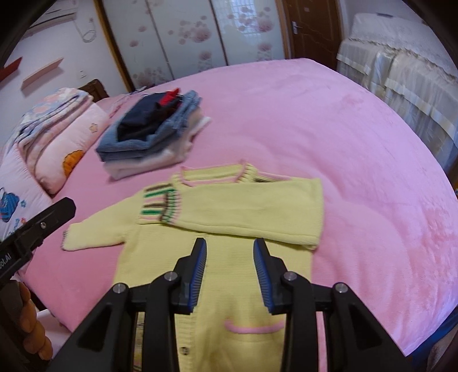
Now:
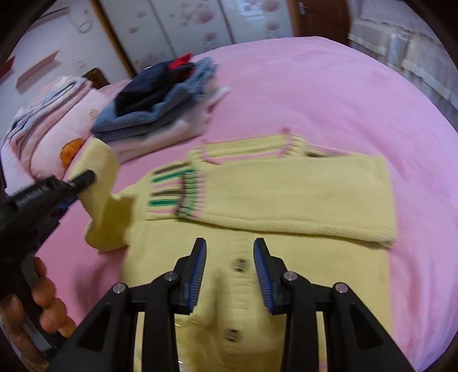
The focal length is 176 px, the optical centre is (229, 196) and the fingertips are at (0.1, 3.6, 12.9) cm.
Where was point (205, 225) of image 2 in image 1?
[179, 228]
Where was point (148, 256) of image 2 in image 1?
[139, 249]
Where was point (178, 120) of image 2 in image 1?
[165, 149]
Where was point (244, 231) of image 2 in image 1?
[203, 233]
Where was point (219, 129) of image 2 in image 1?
[196, 157]
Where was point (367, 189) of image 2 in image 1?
[297, 206]
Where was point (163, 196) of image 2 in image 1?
[152, 208]
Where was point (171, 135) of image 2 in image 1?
[160, 160]
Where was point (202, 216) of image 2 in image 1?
[177, 222]
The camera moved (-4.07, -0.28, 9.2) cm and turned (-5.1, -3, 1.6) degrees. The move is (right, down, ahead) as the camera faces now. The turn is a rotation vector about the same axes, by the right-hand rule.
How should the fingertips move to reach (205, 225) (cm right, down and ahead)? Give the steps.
Same point in image 1: (179, 228)
Lens distortion: too large to triangulate
Estimated depth ≈ 19.7 cm
Right of the camera = (x − centre x) × depth / focal length = (205 − 229) × 19.7 / 176 = -2.7 cm
Down from the camera = (y − centre y) × depth / focal length = (225 − 196) × 19.7 / 176 = 3.2 cm
Offset = (right, down, depth) − fingertips = (-2.7, 3.2, 19.7) − (0.1, 3.6, 12.9) = (-2.8, -0.4, 6.8) cm
Between the fingers? no
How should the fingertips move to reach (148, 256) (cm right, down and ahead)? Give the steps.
Same point in image 1: (139, 249)
Lens distortion: too large to triangulate
Estimated depth ≈ 19.3 cm
Right of the camera ≈ -10.2 cm
Down from the camera ≈ 7.4 cm
Offset = (right, down, depth) − fingertips = (-10.2, 7.4, 19.3) − (0.1, 3.6, 12.9) = (-10.3, 3.8, 6.4) cm
Between the fingers? no
